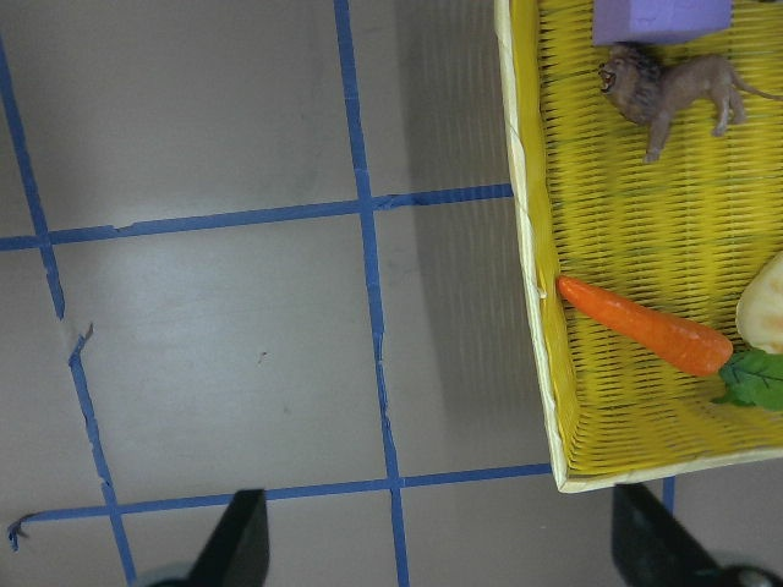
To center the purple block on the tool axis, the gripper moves 13.2 centimetres right and 19.9 centimetres up.
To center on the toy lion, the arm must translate right.
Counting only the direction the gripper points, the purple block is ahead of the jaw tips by 19.3 centimetres.
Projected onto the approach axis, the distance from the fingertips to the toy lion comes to 22.7 centimetres.
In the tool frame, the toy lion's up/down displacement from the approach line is 16.7 centimetres up.
